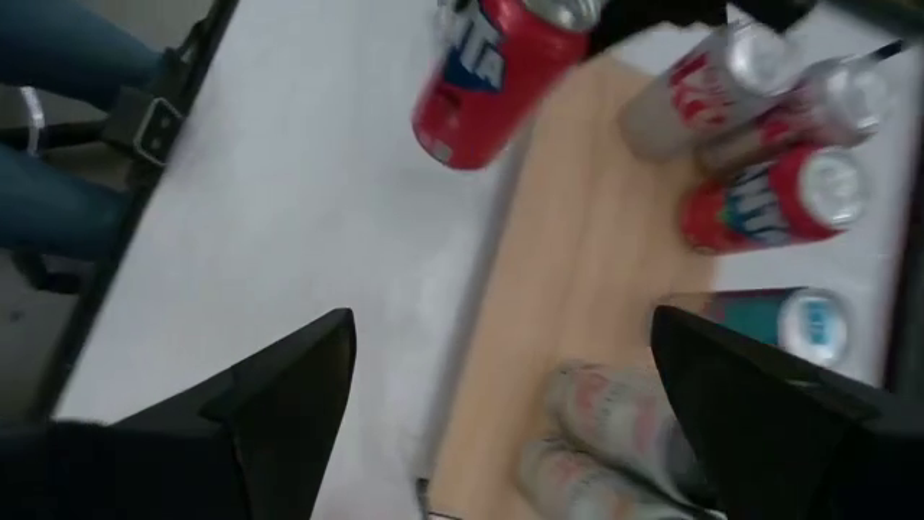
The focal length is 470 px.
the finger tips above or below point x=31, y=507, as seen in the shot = above
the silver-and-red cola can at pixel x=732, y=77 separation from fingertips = 11.2 inches
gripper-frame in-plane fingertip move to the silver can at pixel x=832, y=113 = right by 9.4 inches, up by 1.6 inches
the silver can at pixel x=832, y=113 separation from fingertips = 13.0 inches
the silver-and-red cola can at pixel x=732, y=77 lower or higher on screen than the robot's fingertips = higher
